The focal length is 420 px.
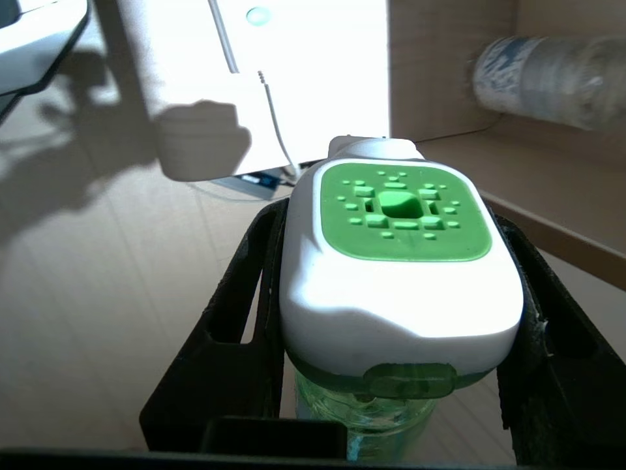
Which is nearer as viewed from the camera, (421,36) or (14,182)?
(421,36)

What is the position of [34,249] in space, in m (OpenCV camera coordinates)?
(-0.667, 0.035, 1.074)

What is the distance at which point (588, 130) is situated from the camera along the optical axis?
0.346 m

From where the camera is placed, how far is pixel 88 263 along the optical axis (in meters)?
1.131

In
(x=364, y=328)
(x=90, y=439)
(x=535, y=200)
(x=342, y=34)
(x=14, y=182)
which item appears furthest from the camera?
(x=90, y=439)

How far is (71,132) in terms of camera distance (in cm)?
100.9

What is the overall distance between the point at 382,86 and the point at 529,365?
0.352m

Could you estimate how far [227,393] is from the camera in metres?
0.071

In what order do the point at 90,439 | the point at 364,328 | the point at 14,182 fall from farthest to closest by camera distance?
the point at 90,439
the point at 14,182
the point at 364,328

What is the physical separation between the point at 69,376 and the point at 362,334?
1382mm

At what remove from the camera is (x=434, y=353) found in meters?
0.077

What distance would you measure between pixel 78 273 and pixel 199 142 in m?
0.944

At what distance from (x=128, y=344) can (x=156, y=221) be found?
38.1 cm

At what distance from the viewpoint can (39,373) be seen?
1188 millimetres

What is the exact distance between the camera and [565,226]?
234mm

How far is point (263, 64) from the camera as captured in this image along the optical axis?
1.125 ft

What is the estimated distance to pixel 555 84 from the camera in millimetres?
324

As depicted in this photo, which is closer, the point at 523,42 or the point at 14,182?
the point at 523,42

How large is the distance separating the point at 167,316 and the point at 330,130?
1.034 metres

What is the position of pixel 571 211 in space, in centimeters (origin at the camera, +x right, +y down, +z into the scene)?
(16.4, -1.5, 25.3)

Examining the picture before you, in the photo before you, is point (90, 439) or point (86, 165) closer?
point (86, 165)

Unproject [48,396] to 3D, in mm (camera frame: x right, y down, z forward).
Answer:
(-723, 444, 1221)

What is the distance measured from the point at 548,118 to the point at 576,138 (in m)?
0.036
